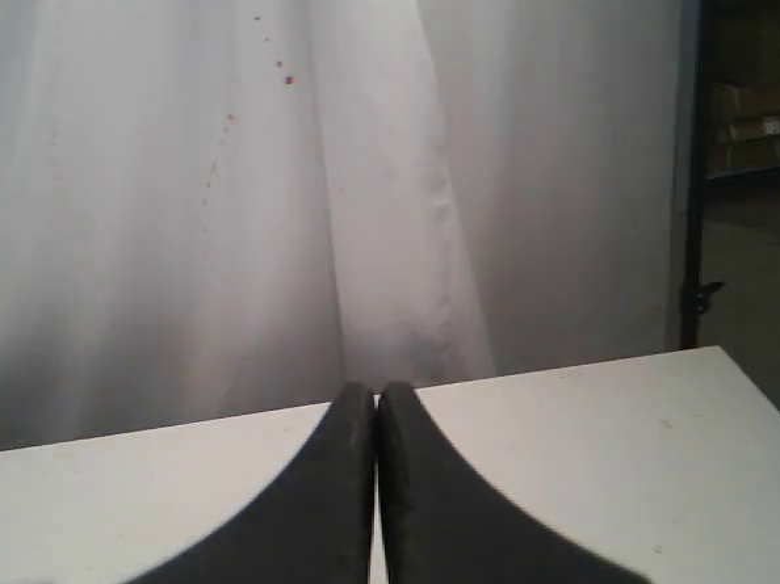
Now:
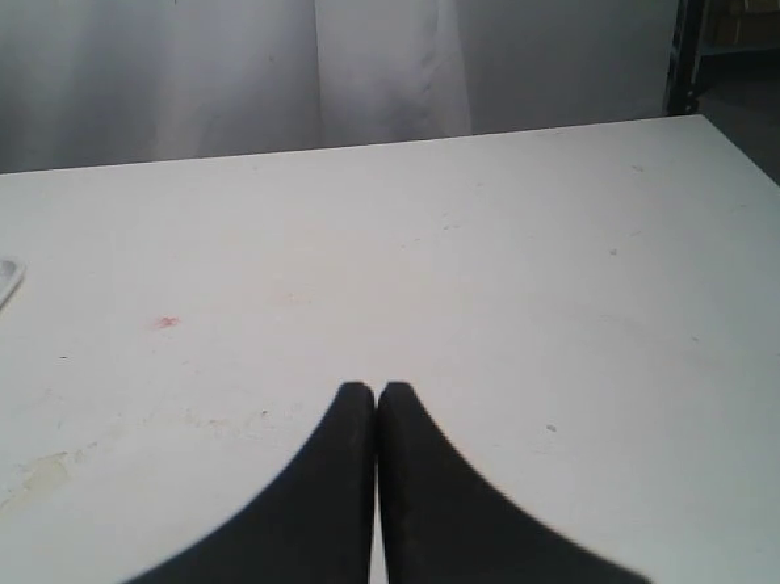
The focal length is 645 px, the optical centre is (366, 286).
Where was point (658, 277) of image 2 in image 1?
out of view
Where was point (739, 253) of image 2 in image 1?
out of view
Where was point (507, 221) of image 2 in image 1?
[553, 511]
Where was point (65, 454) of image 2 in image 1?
out of view
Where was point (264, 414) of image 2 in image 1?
out of view
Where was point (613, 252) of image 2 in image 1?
[669, 559]
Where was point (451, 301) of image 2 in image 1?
out of view
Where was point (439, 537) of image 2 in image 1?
on the gripper
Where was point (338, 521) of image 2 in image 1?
on the gripper
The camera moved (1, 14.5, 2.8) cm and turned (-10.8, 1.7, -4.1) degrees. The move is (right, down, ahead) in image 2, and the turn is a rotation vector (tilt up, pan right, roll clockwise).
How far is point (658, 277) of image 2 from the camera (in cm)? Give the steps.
Match in image 1: out of view, so can't triangulate
Estimated depth ≈ 45.2 cm
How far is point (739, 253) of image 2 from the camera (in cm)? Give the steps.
Match in image 1: out of view, so can't triangulate
Estimated depth ≈ 46.7 cm
